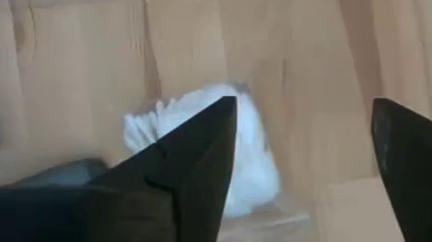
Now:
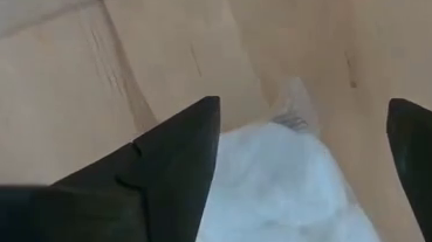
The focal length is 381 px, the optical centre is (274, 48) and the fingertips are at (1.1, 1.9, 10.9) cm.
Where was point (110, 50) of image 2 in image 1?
[141, 26]
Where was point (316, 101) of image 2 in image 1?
[259, 80]
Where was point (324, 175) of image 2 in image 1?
[251, 123]
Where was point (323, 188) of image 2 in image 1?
[248, 132]
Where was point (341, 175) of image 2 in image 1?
[262, 129]
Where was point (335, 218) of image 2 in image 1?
[253, 153]
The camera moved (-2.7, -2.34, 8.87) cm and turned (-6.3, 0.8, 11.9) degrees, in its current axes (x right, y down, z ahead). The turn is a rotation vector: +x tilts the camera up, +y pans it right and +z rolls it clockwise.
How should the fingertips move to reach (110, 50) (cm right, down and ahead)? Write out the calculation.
In image 1: (141, 26)
Lens distortion: small
With the camera's turn undone = (141, 26) rotated by (6.3, -0.8, -11.9) degrees = (128, 13)
Disparity in y = 13 - 50 = -37 px
Pixels from centre = 13 - 48 = -35 px
Depth = (focal length * move down - pixels from centre * move ahead) / disparity = (381 * (-2.34) - (-35) * 8.87) / (-37) = (-891.54 - (-310.45)) / (-37) = -581.09 / (-37) = 15.7 cm
Right of the camera = (x - centre x) * depth / focal length = (110 - 274) * 15.7 / 381 = -6.8 cm
Down from the camera = (y - centre y) * depth / focal length = (50 - 48) * 15.7 / 381 = 0.1 cm
From the fingertips = (right, down, depth) - fingertips = (-6.8, 0.1, 15.7) - (1.1, 1.9, 10.9) = (-7.9, -1.8, 4.8) cm
If I closed now, would that point be between the fingertips? no
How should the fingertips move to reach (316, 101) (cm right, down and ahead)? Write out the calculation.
In image 1: (259, 80)
Lens distortion: small
With the camera's turn undone = (259, 80) rotated by (6.3, -0.8, -11.9) degrees = (256, 41)
Disparity in x = 256 - 316 = -60 px
Pixels from centre = 256 - 274 = -18 px
Depth = (focal length * move right - pixels from centre * move ahead) / disparity = (381 * (-2.7) - (-18) * 8.87) / (-60) = (-1028.7 - (-159.66)) / (-60) = -869.04 / (-60) = 14.5 cm
Right of the camera = (x - centre x) * depth / focal length = (316 - 274) * 14.5 / 381 = 1.6 cm
Down from the camera = (y - centre y) * depth / focal length = (101 - 48) * 14.5 / 381 = 2.0 cm
From the fingertips = (right, down, depth) - fingertips = (1.6, 2.0, 14.5) - (1.1, 1.9, 10.9) = (0.5, 0.1, 3.6) cm
If I closed now, would that point be between the fingertips? no
